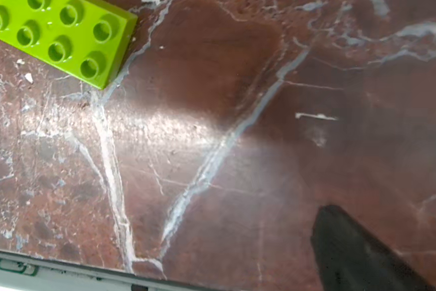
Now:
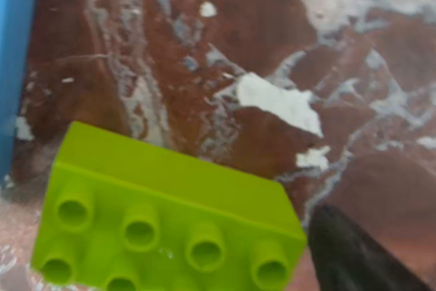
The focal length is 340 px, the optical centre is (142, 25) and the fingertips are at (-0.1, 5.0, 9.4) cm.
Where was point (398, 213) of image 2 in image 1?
[207, 40]
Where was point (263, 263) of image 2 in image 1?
[96, 24]
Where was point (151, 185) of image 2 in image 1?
out of view
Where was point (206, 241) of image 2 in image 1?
[68, 8]
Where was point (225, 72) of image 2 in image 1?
out of view
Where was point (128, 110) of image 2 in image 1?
out of view
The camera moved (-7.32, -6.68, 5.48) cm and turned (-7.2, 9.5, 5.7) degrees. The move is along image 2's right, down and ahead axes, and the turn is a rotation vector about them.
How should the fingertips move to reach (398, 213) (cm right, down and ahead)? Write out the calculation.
In image 1: (207, 40)
Lens distortion: small
With the camera's turn undone = (207, 40) rotated by (7.2, -9.5, -5.7) degrees = (149, -6)
Disparity in x = 149 - 398 = -249 px
Pixels from centre = 149 - 142 = 7 px
Depth = (focal length * move right - pixels from centre * move ahead) / disparity = (340 * (-7.32) - 7 * 5.48) / (-249) = (-2488.8 - 38.36) / (-249) = -2527.16 / (-249) = 10.1 cm
Right of the camera: about 7.6 cm
Down from the camera: about 5.2 cm
Offset = (right, down, depth) - fingertips = (7.6, 5.2, 10.1) - (-0.1, 5.0, 9.4) = (7.7, 0.2, 0.7) cm
Between the fingers? no
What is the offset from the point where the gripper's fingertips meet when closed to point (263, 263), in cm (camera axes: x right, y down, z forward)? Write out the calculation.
In image 1: (96, 24)
Lens distortion: small
With the camera's turn undone = (96, 24) rotated by (7.2, -9.5, -5.7) degrees = (34, -12)
Disparity in y = -12 - 263 = -275 px
Pixels from centre = -12 - 25 = -37 px
Depth = (focal length * move down - pixels from centre * move ahead) / disparity = (340 * (-6.68) - (-37) * 5.48) / (-275) = (-2271.2 - (-202.76)) / (-275) = -2068.44 / (-275) = 7.5 cm
Right of the camera: about 2.7 cm
Down from the camera: about 4.9 cm
Offset = (right, down, depth) - fingertips = (2.7, 4.9, 7.5) - (-0.1, 5.0, 9.4) = (2.8, -0.1, -1.9) cm
Between the fingers? maybe
